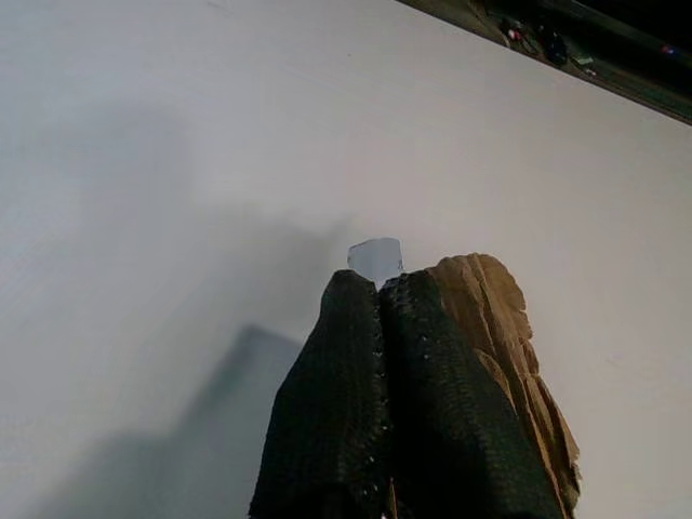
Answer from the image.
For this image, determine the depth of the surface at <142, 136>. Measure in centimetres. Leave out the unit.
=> 22.4
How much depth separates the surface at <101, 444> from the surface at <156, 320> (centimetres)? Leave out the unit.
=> 3.1
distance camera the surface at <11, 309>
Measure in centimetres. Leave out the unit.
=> 14.9
